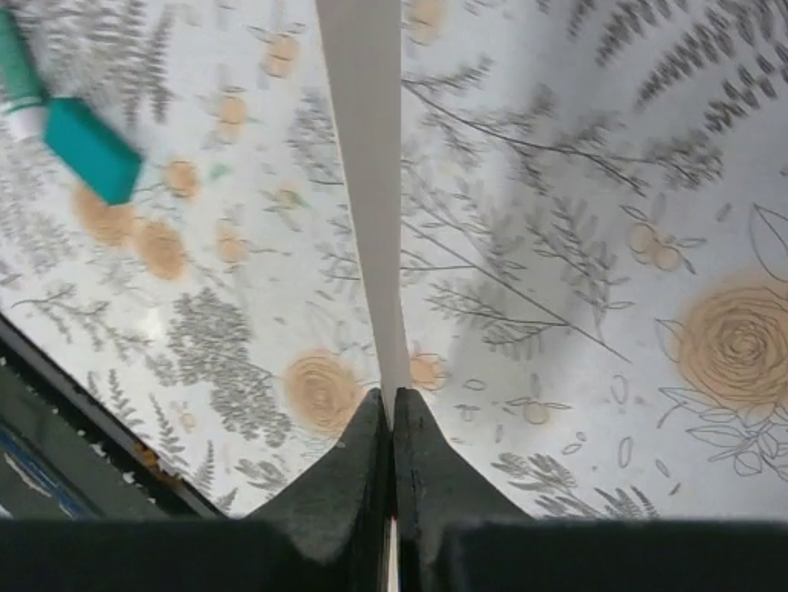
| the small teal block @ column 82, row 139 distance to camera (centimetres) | 30.3 |
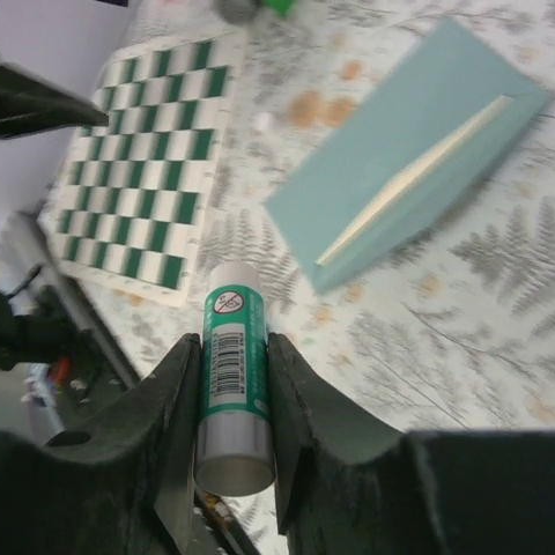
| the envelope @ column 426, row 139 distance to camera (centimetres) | 39.2 |
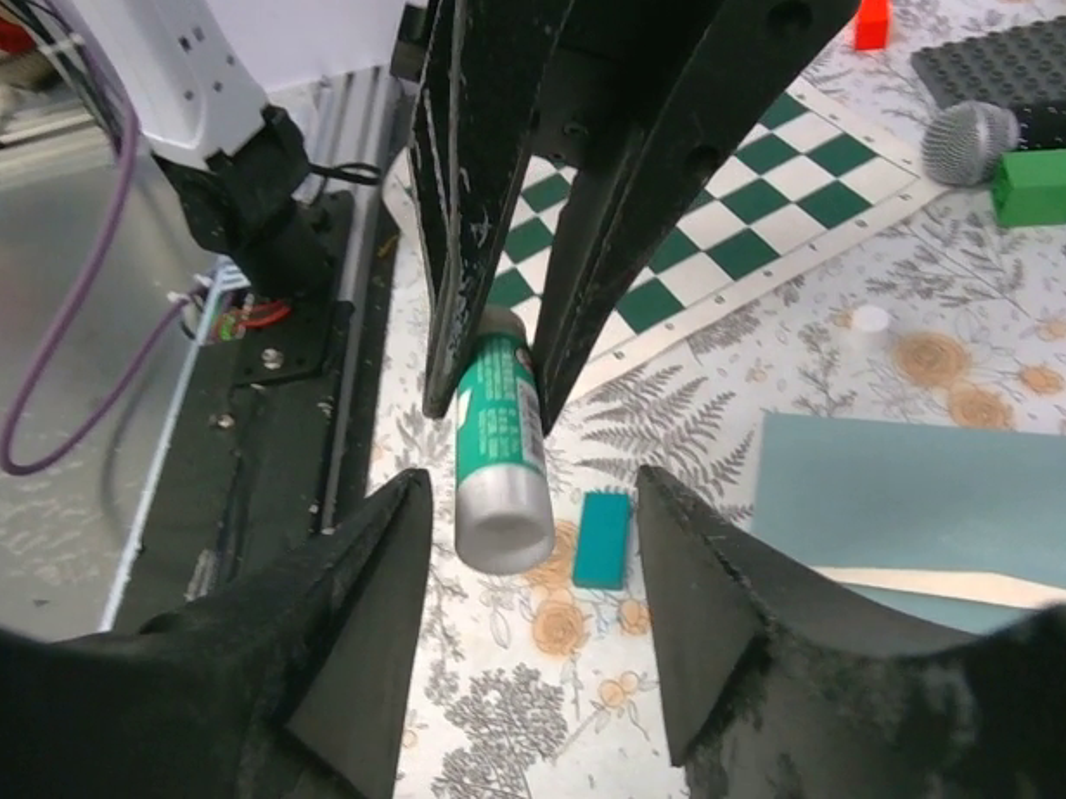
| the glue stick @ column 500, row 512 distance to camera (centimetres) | 14.0 |
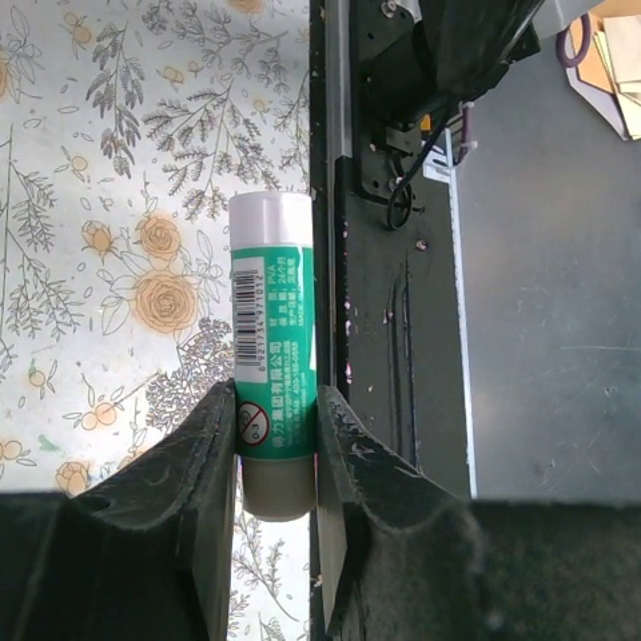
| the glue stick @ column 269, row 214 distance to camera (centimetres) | 12.7 |
